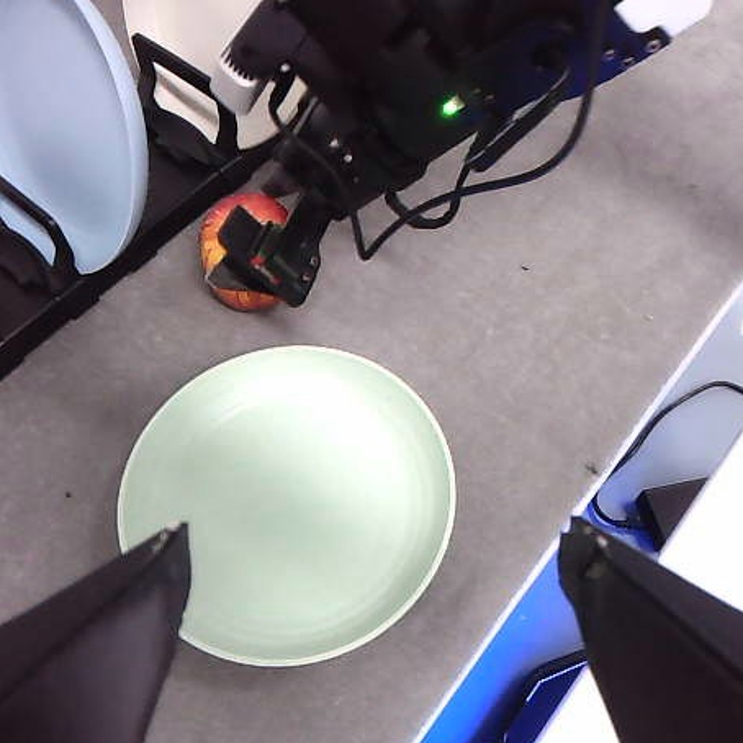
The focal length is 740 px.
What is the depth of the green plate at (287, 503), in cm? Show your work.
Real size ≈ 19.8 cm
Edges: (203, 374), (380, 633)
Size in the image = √((380 - 203)² + (633 - 374)²) = 314 px
Distance = focal length × real size / size in the image = 740 × 19.8 / 314 = 46.7 cm
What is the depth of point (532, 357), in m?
0.513
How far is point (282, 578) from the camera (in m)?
0.441
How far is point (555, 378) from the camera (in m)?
0.504
